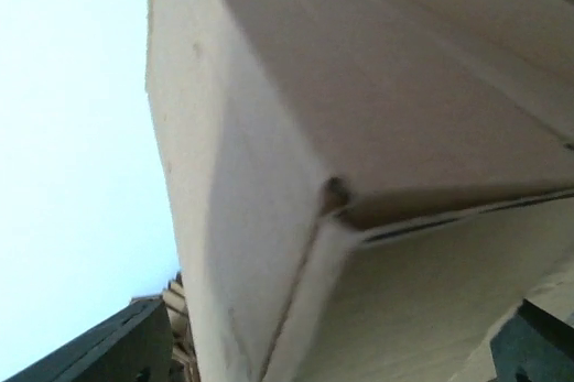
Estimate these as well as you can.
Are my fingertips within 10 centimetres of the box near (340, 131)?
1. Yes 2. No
1.
